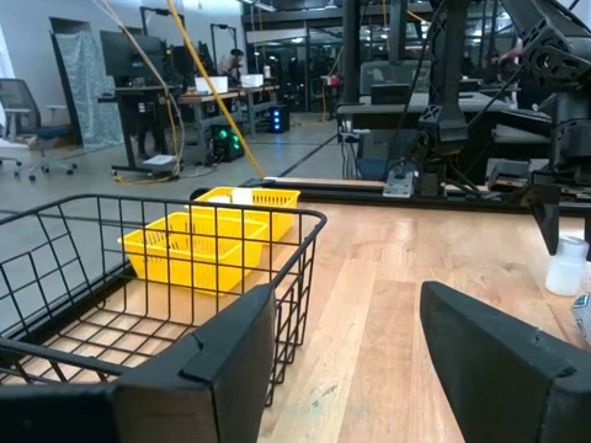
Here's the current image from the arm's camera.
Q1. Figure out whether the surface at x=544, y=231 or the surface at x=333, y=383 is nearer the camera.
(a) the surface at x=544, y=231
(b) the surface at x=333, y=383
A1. b

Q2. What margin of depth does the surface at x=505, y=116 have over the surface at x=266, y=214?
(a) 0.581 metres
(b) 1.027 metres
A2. a

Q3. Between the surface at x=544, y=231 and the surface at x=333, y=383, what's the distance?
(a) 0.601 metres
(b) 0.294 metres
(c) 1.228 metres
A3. b

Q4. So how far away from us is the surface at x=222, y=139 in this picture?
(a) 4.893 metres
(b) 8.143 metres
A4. a

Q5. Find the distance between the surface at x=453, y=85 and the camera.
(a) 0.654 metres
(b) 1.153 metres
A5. a

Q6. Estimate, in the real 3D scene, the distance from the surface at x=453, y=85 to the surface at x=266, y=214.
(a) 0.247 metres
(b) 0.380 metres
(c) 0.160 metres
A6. b

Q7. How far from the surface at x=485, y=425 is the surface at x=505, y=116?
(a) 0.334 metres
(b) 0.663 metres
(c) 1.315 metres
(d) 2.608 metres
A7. c

